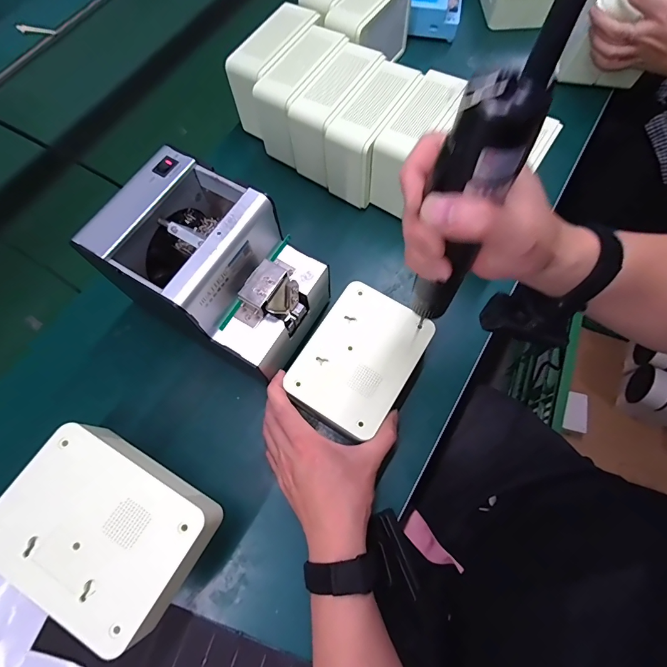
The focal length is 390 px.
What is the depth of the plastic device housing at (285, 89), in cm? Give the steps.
Edge pixels: (322, 27), (268, 154)
True size ≈ 17.8 cm
Size in pixels = √((322 − 268)² + (154 − 27)²) = 138 px
Depth = focal length × true size ÷ size in pixels = 390 × 17.8 ÷ 138 = 50.3 cm
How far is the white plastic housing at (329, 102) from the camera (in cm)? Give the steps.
Edge pixels: (355, 44), (297, 172)
True size ≈ 17.9 cm
Size in pixels = √((355 − 297)² + (172 − 44)²) = 141 px
Depth = focal length × true size ÷ size in pixels = 390 × 17.9 ÷ 141 = 49.5 cm
